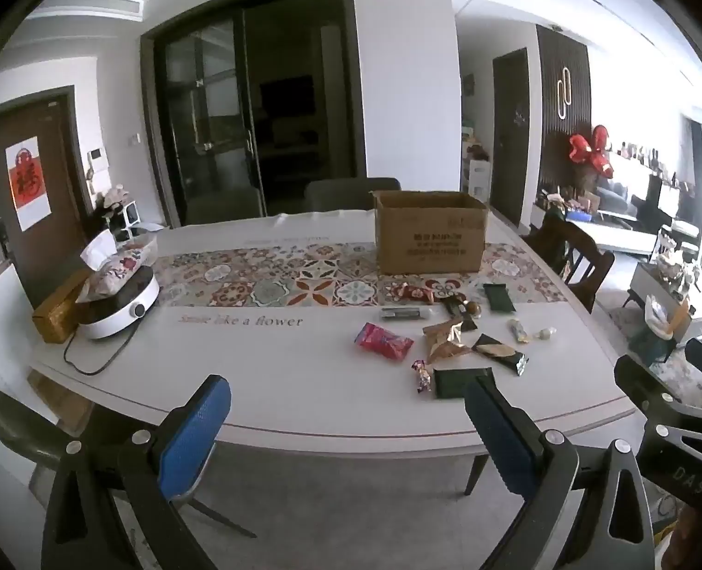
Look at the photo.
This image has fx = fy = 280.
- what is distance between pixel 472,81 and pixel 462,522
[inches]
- 194.8 inches
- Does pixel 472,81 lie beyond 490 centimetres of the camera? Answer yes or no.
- no
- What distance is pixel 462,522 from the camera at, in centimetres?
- 64.3 centimetres
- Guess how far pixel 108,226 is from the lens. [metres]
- 1.604 metres
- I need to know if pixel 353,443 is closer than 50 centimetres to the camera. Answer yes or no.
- yes
